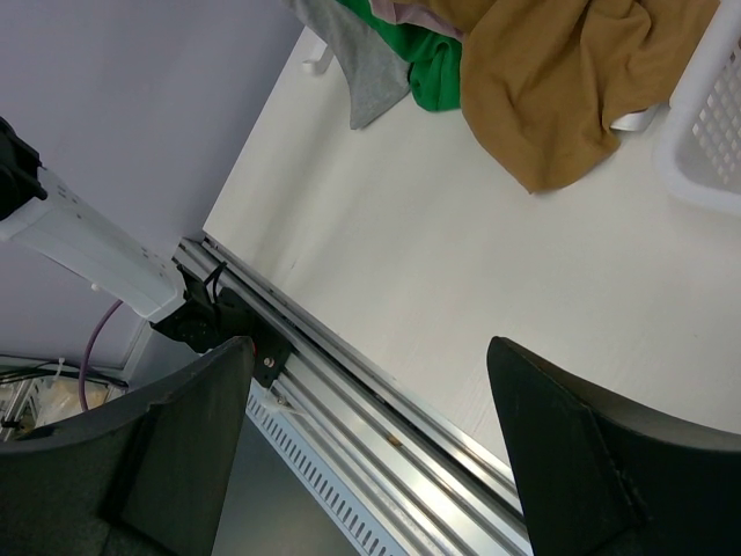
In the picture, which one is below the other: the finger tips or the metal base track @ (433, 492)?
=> the metal base track @ (433, 492)
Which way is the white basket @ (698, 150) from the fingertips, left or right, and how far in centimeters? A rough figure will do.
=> right 22 cm
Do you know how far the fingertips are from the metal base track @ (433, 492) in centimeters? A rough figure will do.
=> 34 cm
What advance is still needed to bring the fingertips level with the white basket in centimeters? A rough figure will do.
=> 18 cm
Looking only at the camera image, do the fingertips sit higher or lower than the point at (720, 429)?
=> higher
